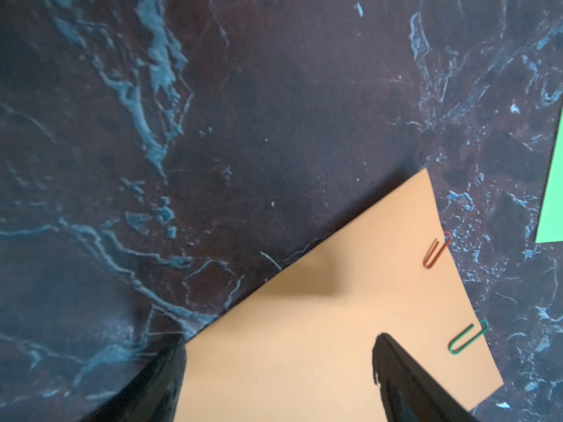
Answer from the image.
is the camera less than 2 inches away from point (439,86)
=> no
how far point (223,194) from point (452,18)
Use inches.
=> 5.0 inches
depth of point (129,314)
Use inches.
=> 3.6 inches
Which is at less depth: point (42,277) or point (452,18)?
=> point (42,277)
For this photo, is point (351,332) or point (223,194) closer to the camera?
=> point (223,194)
